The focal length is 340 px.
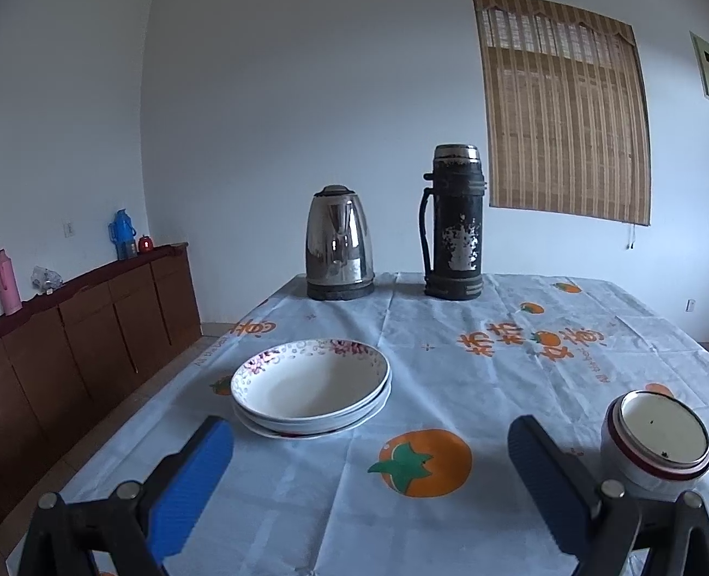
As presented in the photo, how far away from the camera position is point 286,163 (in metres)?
2.01

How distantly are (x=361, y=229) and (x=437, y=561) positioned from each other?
65.9cm

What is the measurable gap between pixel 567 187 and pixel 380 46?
4.688 ft

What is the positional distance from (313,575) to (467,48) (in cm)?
227.8

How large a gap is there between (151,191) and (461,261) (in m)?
2.62

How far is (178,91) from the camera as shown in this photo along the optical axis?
2.01 meters

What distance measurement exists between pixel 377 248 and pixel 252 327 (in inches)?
59.32

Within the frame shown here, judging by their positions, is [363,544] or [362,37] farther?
[362,37]

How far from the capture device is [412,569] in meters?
0.17

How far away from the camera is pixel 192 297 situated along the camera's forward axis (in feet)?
8.05

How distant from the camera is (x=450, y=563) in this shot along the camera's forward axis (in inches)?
6.66

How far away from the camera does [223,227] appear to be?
88.76 inches

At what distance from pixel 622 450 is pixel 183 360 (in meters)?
2.53

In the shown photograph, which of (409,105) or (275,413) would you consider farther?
(409,105)

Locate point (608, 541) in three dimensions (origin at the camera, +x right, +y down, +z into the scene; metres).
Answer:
(0.054, 0.052, 0.039)

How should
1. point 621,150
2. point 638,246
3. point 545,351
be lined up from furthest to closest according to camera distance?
1. point 638,246
2. point 621,150
3. point 545,351

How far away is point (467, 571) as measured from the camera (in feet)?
0.53

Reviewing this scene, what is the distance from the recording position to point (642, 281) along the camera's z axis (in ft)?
5.44

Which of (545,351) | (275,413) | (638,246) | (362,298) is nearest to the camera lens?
(275,413)

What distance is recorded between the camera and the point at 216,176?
2.15m

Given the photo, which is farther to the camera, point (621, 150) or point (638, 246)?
point (638, 246)

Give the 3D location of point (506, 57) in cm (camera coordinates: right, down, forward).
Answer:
(90.3, -145.9, 154.1)

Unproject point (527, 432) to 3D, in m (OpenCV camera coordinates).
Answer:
(0.056, 0.046, 0.090)
